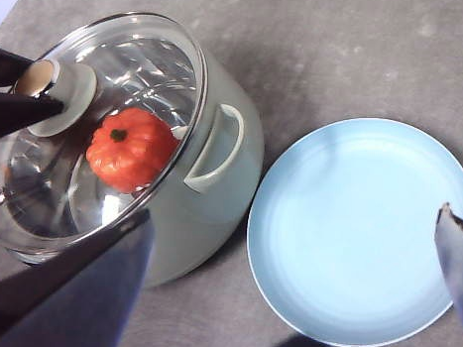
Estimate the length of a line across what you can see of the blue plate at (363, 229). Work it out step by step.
Actual span ≈ 19.7 cm
Edges: (320, 341), (400, 122)
Apparent span = √((400 − 320)² + (341 − 122)²) = 233 px
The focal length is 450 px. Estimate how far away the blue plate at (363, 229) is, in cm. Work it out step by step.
Distance = focal length × actual span ÷ apparent span = 450 × 19.7 ÷ 233 = 38.0 cm
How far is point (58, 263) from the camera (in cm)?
9.3
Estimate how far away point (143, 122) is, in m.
0.411
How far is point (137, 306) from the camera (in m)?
0.443
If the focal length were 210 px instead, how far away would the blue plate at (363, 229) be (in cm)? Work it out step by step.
Distance = focal length × actual span ÷ apparent span = 210 × 19.7 ÷ 233 = 17.8 cm
